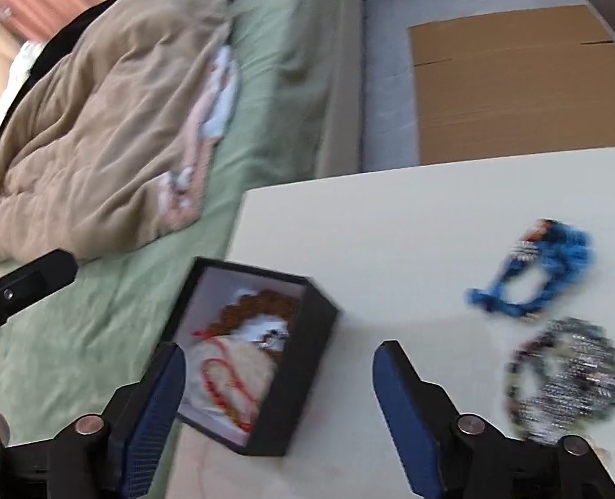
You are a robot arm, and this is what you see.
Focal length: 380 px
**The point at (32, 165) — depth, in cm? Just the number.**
64.4

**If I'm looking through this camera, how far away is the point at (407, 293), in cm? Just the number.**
26.4

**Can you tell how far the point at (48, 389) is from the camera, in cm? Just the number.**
39.9

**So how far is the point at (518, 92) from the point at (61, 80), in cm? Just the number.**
106.8

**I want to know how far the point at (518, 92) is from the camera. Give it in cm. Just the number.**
82.3

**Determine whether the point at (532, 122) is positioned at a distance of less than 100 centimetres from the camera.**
yes

